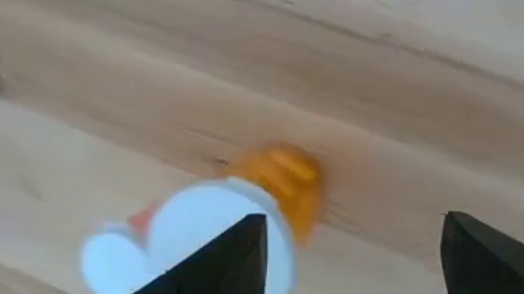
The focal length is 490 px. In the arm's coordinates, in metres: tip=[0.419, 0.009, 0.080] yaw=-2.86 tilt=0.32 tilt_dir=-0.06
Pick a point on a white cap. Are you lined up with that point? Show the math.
White cap: at (212, 203)
Where the gripper would land: (402, 148)
Gap right in the image ~ -0.045 m
Gap up in the image ~ -0.003 m
Image right, in the arm's axes = (cos(yaw), sin(yaw)) = (cos(-2.86), sin(-2.86)) = (-0.961, -0.278)
Image up, in the arm's axes = (-sin(yaw), cos(yaw)) = (0.278, -0.961)
Move = gap right * image right + gap up * image up = -0.045 * (-0.961, -0.278) + (-0.003) * (0.278, -0.961) = (0.042, 0.015) m
Target = tip + move = (0.419, 0.009) + (0.042, 0.015) = (0.461, 0.024) m
Distance to move = sqrt(0.042**2 + 0.015**2) = 0.045 m
Lined up (within 0.02 m)? 0.045 >= 0.02, so no
